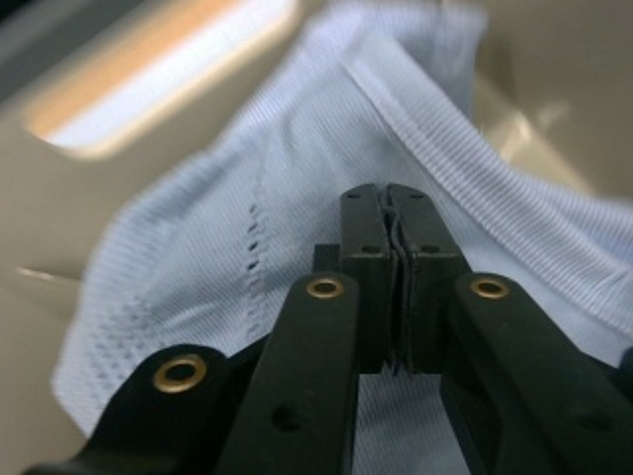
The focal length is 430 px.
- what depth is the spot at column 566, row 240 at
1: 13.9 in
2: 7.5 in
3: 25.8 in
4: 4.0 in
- 4
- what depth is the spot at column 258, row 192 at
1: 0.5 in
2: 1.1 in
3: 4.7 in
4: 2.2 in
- 3
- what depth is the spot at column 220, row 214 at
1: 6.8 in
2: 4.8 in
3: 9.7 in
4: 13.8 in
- 2
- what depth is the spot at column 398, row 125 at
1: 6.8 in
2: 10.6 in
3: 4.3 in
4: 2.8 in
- 3
